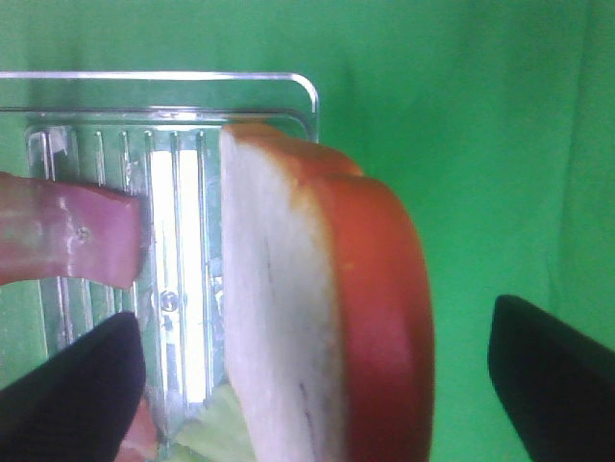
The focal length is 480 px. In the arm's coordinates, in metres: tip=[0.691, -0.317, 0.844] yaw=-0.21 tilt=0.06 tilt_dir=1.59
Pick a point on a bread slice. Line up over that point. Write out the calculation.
Bread slice: at (330, 329)
Going straight down, the gripper lands at: (307, 337)
Offset right in the image ≈ 0.004 m
Offset up in the image ≈ 0.021 m
Image right, in the arm's axes = (cos(yaw), sin(yaw)) = (cos(-0.21), sin(-0.21)) = (0.978, -0.208)
Image up, in the arm's axes = (-sin(yaw), cos(yaw)) = (0.208, 0.978)
Move = offset right × image right + offset up × image up = 0.004 × (0.978, -0.208) + 0.021 × (0.208, 0.978) = (0.008, 0.020) m
Goal = tip + move = (0.691, -0.317) + (0.008, 0.020) = (0.699, -0.297) m
Distance to move = √(0.008² + 0.020²) = 0.022 m
Lined up before the move (within 0.02 m)? 0.022 ≥ 0.02, so no
